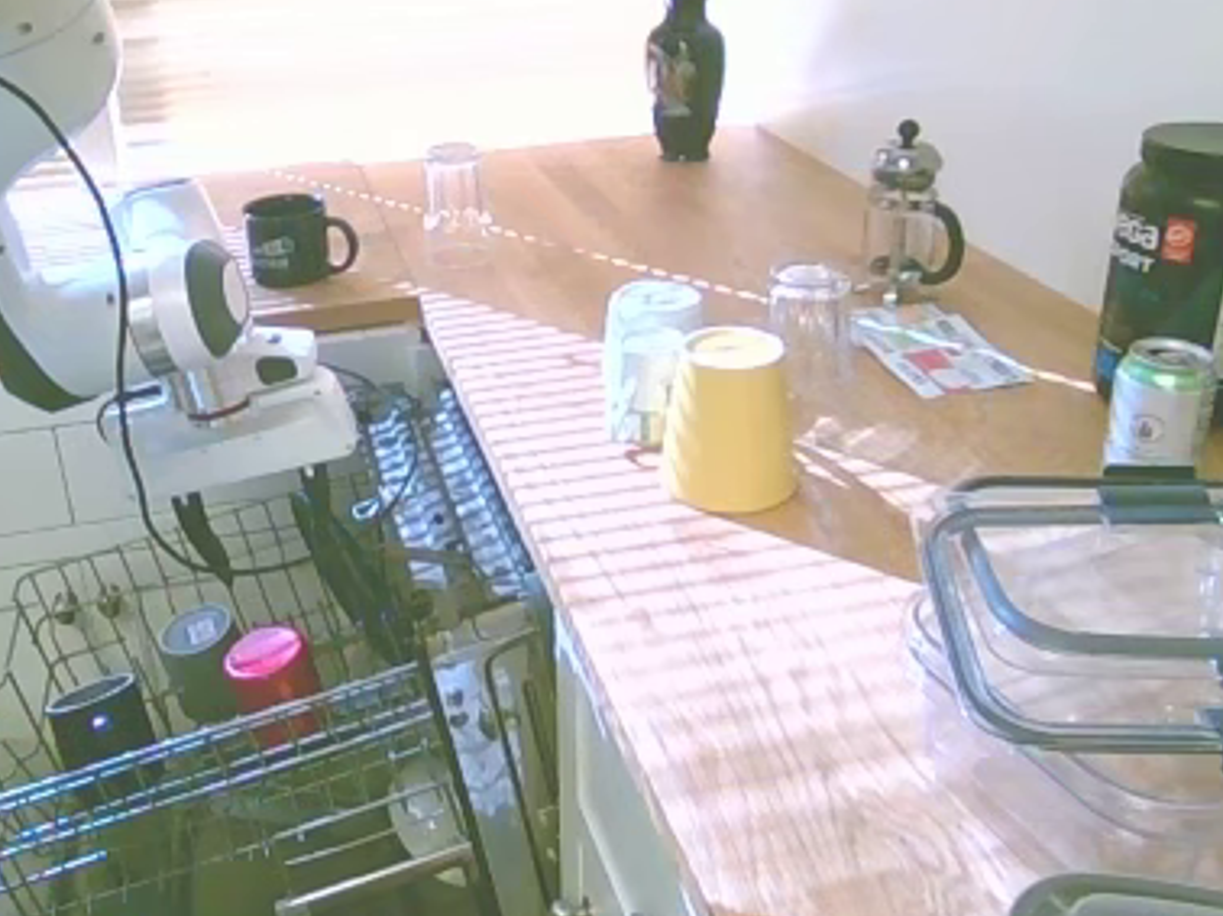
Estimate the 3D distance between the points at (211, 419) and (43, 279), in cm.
18.7
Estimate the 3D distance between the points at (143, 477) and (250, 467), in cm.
8.9
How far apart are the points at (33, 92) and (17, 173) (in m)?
0.073
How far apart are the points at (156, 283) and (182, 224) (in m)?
0.071
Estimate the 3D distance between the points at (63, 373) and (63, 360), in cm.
1.0
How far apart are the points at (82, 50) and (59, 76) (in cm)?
2.0
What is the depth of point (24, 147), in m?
0.758
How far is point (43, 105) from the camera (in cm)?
73.5
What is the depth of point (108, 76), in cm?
75.7
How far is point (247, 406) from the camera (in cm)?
103.0
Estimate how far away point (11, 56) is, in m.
0.707
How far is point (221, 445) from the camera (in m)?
1.044
